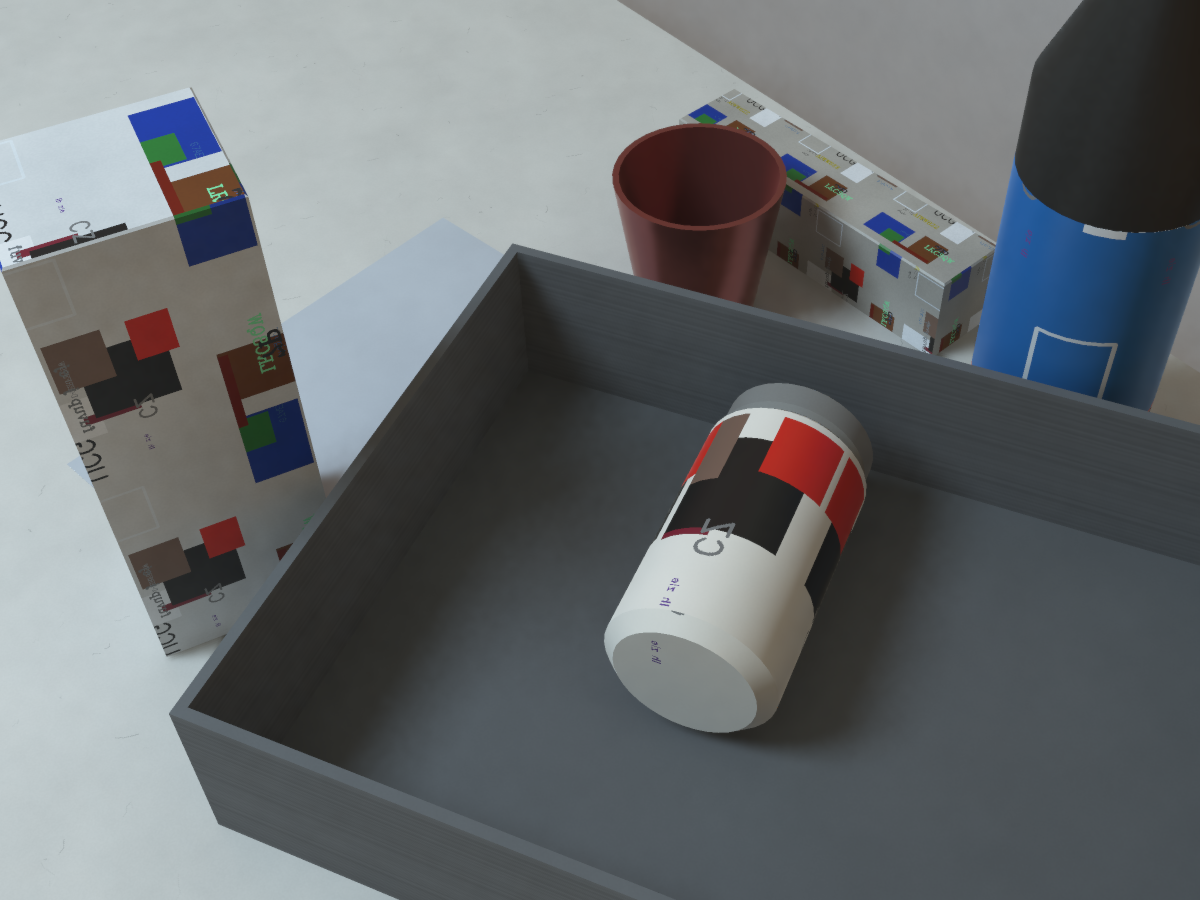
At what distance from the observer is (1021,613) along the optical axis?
0.603 meters

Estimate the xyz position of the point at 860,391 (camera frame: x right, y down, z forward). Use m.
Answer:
(0.109, -0.024, 0.626)

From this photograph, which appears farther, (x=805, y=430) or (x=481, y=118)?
(x=481, y=118)

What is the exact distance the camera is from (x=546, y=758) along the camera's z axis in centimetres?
56.5

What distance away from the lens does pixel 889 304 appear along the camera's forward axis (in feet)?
2.328

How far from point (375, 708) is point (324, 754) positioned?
0.087ft

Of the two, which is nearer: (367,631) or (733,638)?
(733,638)

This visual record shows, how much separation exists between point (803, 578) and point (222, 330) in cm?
22.5

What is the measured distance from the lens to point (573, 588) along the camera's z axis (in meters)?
0.619

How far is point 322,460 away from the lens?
2.217 ft

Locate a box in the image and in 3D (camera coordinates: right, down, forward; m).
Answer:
(866,234), at (0.124, -0.100, 0.698)

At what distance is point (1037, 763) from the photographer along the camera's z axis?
55.7 cm

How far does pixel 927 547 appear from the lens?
2.057 ft

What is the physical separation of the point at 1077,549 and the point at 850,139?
0.645 m

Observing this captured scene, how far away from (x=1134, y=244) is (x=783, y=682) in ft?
0.659

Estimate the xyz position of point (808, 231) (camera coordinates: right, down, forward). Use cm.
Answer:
(10.1, -10.6, 72.9)

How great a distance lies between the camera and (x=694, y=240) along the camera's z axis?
2.170 ft

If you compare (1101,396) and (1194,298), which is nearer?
(1101,396)
